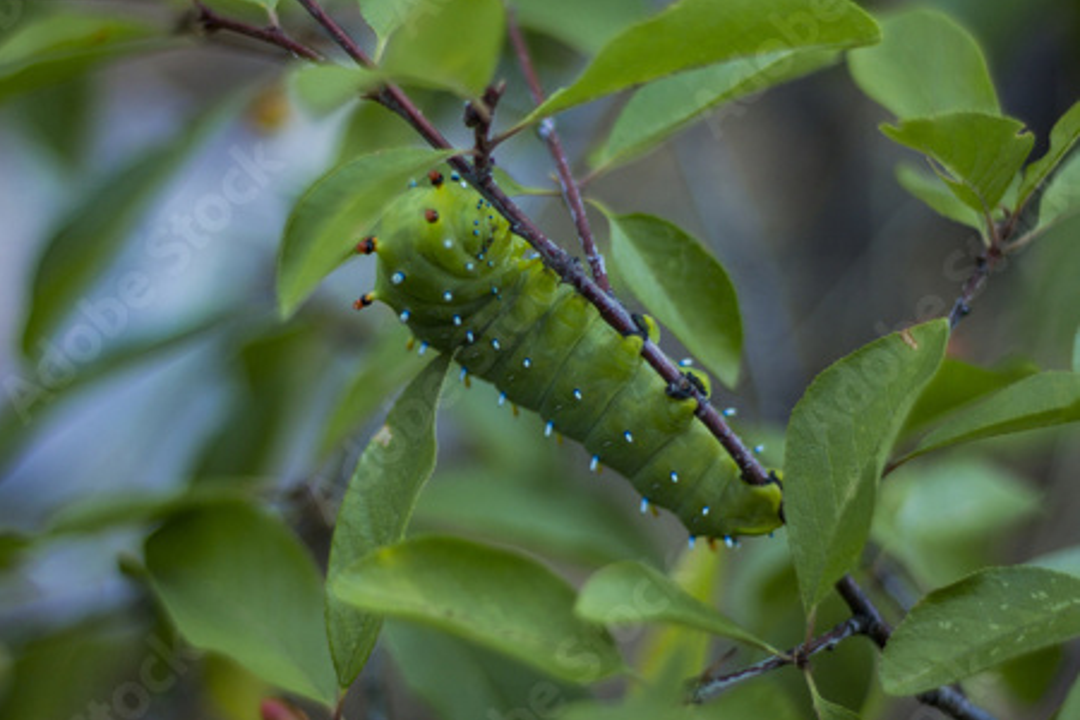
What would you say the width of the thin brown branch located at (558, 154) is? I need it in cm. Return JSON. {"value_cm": 0.2}
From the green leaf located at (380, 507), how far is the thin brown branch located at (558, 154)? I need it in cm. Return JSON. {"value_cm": 7.0}
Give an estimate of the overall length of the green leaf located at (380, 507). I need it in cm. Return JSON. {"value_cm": 5.4}
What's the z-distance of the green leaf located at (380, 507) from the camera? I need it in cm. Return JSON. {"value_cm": 27.9}
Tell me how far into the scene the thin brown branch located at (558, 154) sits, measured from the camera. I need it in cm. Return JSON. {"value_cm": 30.3}
